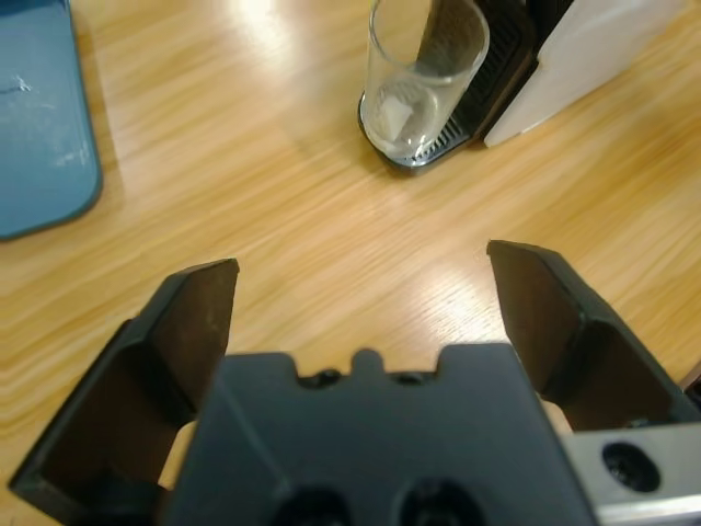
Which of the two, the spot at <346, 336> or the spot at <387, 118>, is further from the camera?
The spot at <346, 336>.
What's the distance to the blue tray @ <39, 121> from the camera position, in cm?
26.4 centimeters.
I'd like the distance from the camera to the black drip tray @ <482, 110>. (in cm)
25.3 centimeters.
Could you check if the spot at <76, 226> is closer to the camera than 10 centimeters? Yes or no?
No.
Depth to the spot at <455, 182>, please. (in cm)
29.9 centimeters.
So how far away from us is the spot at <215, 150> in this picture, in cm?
28.0 centimeters.
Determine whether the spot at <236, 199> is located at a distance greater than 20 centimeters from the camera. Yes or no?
Yes.
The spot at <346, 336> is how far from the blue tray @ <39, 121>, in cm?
31.5 centimeters.
